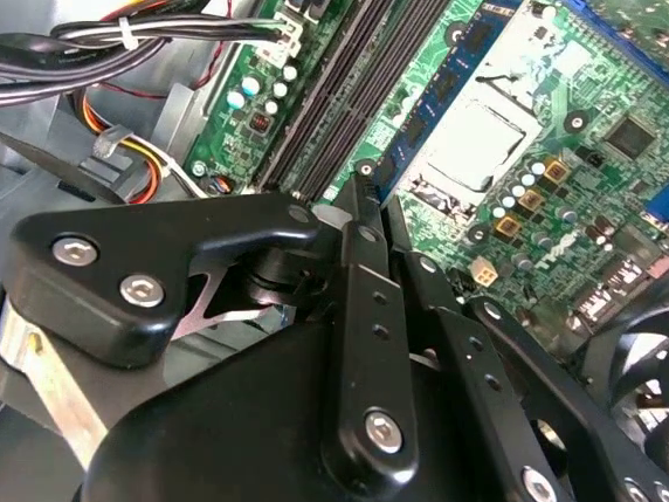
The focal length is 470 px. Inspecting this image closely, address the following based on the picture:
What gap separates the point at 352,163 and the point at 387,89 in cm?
4.1

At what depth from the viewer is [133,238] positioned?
83 millimetres

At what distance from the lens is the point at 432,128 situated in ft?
0.503

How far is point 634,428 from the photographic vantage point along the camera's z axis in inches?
8.09

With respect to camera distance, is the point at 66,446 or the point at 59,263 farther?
the point at 66,446

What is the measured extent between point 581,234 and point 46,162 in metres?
0.262

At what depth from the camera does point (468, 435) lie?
7.8 centimetres

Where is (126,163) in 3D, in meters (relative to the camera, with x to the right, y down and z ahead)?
(-0.094, -0.040, 0.208)

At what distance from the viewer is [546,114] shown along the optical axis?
0.728ft

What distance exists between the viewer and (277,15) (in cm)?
17.7

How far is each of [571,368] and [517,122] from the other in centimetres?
12.7

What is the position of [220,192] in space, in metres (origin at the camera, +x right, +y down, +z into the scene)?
(-0.059, -0.030, 0.239)

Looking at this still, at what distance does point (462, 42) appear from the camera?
0.510 feet

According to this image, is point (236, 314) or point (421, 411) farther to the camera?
point (236, 314)

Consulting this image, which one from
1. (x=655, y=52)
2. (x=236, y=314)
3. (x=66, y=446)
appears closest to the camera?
(x=236, y=314)

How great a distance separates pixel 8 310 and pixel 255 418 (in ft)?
0.145

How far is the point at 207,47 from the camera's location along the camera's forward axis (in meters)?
0.214

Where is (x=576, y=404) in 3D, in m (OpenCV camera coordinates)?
(0.052, 0.033, 0.100)

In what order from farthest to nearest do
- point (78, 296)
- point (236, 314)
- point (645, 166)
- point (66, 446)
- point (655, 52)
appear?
point (645, 166) → point (66, 446) → point (655, 52) → point (236, 314) → point (78, 296)

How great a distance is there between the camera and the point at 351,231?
0.403 ft

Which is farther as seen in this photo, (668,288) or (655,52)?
(668,288)

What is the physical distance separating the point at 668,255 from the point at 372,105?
16.5cm

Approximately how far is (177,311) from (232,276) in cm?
3.9
